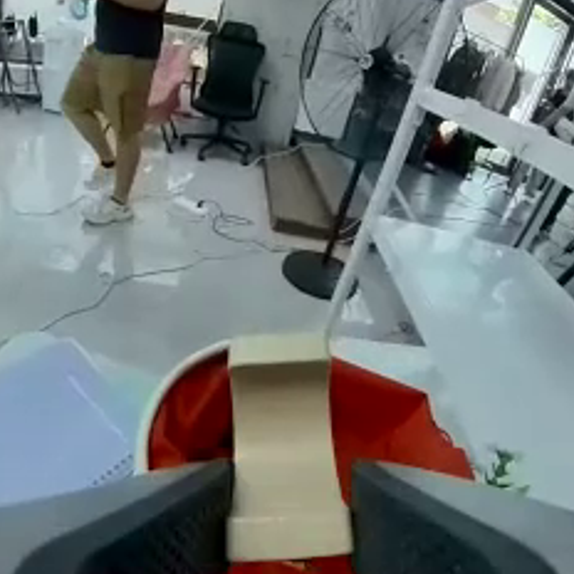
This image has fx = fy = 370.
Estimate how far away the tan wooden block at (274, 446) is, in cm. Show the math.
Physical size ≈ 2.8 cm
Edges: (233, 446), (332, 446)
Size in pixels = 332 - 233 = 99 px
Distance from the camera = focal length · physical size / size in pixels = 370 · 2.8 / 99 = 10.5 cm
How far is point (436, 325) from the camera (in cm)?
70.4
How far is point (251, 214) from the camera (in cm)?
240.4
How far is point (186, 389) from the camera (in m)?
0.220
